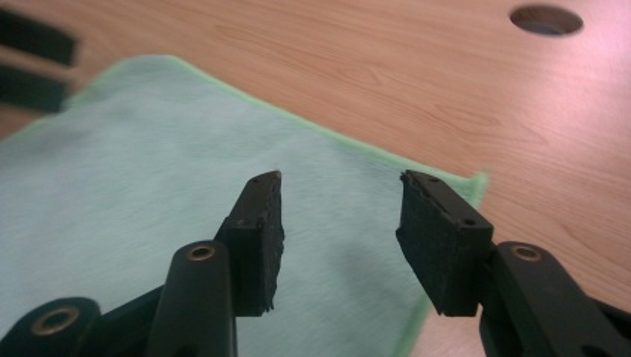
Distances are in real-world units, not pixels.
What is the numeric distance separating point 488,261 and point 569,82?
0.20 m

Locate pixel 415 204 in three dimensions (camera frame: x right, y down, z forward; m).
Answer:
(0.028, 0.007, 0.089)

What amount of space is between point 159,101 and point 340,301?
0.572ft

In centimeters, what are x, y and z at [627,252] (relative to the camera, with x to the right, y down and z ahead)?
(13.0, 3.1, 13.4)

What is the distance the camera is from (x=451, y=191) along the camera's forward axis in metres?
0.09

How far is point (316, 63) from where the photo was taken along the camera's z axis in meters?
0.23

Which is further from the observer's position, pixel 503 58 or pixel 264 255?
pixel 503 58

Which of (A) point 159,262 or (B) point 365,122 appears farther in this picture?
(B) point 365,122

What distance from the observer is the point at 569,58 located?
21.5 centimetres

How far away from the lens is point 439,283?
7.6cm

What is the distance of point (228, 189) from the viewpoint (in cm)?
16.8

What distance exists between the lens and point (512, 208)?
0.15 m

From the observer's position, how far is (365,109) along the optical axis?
0.20 m

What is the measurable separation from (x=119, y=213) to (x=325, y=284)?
0.362 ft

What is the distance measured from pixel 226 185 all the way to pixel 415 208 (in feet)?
0.36

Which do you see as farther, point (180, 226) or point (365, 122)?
point (365, 122)

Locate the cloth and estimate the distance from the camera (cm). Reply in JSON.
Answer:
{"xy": [149, 171], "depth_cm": 17.9}

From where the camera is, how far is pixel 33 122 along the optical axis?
0.21 m
